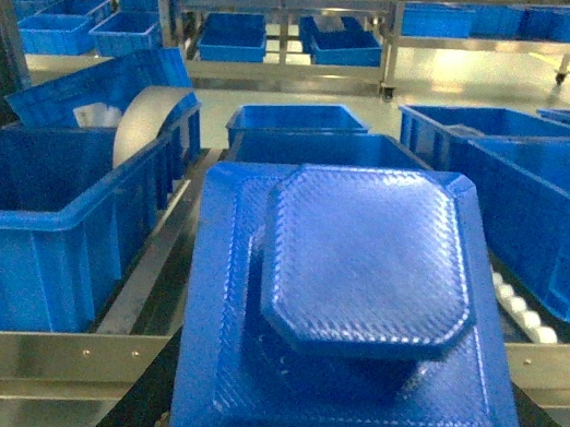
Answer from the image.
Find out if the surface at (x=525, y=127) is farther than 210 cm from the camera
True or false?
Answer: false
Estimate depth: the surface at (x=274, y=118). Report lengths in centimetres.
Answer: 134.1 cm
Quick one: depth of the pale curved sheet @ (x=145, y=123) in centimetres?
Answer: 85.2 cm
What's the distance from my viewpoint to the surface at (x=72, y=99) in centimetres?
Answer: 91.8 cm
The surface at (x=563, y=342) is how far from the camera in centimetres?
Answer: 59.9 cm
